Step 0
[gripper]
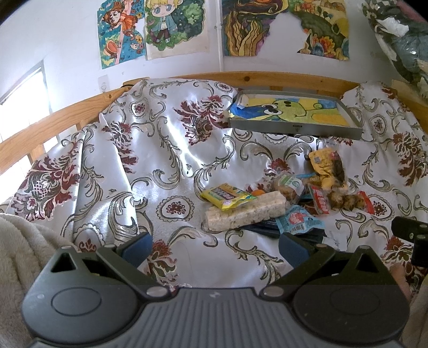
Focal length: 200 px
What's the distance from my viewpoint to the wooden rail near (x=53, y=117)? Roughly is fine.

~34 centimeters

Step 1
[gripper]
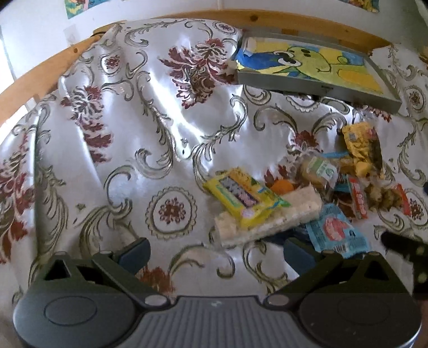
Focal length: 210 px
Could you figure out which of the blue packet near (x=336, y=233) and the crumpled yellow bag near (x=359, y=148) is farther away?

The crumpled yellow bag

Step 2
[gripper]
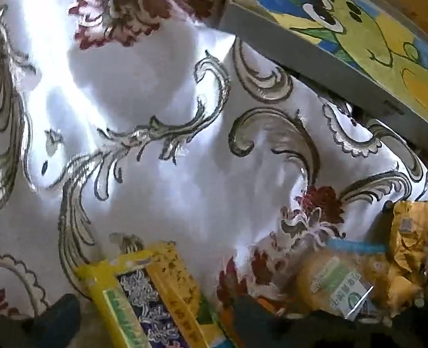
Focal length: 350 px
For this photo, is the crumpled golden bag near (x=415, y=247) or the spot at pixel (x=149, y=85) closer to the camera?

The spot at pixel (x=149, y=85)

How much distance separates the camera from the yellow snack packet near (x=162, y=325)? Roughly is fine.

~14 centimeters

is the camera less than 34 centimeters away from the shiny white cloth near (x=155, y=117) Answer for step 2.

Yes

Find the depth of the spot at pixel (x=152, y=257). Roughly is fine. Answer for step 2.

~18 centimeters

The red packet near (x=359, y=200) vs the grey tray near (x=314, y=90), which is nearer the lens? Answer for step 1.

The red packet

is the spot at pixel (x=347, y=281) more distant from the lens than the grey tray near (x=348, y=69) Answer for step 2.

No

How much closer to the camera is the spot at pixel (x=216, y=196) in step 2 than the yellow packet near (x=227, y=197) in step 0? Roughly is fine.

8 centimeters

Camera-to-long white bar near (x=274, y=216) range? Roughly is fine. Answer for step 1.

~22 centimeters

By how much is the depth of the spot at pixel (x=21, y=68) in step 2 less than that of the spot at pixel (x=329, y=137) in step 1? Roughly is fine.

15 centimeters

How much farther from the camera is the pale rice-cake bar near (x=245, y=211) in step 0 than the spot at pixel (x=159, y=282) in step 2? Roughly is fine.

13 centimeters

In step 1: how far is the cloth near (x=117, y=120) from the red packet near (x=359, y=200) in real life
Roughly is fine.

~38 centimeters

